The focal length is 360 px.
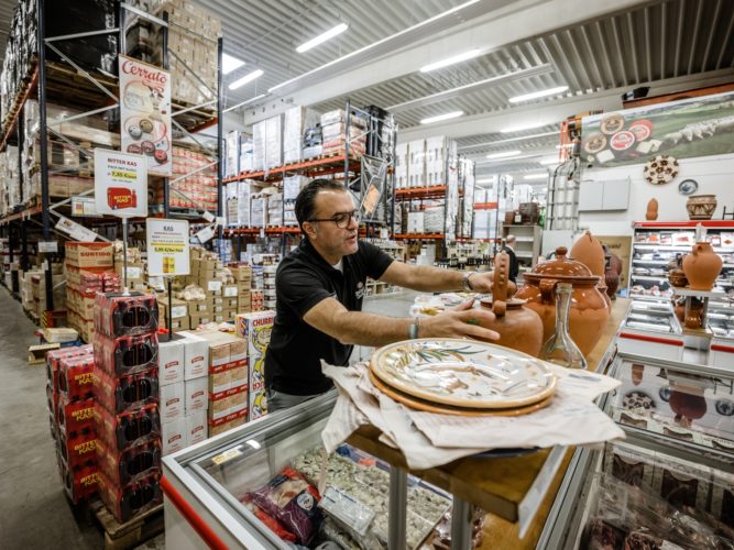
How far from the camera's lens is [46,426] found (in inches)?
121

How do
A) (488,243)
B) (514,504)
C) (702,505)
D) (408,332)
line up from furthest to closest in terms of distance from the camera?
(488,243) → (702,505) → (408,332) → (514,504)

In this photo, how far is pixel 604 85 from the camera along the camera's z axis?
938cm

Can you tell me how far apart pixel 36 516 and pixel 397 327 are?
262 cm

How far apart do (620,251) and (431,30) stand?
16.8ft

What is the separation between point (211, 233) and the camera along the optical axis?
436 cm

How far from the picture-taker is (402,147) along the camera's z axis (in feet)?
26.9

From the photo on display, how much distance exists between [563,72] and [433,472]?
10788mm

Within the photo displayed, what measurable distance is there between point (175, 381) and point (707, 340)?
369 cm

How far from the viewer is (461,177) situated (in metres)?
8.92

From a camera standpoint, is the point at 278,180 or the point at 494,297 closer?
the point at 494,297

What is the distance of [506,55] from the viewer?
8313mm

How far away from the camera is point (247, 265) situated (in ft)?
19.0

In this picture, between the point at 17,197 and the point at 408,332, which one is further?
the point at 17,197

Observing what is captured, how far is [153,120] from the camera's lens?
4223 millimetres

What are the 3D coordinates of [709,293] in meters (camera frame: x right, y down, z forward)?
(2.22, 0.12, 2.39)

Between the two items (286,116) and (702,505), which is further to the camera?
(286,116)

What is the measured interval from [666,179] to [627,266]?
1.56 metres

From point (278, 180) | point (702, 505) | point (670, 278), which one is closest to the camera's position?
point (702, 505)

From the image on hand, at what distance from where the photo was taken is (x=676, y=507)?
1244mm

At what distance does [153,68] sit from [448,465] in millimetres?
5235

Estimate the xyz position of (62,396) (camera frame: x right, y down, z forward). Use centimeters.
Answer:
(-190, 76, 222)

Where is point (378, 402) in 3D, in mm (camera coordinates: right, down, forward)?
(17, 197, 562)
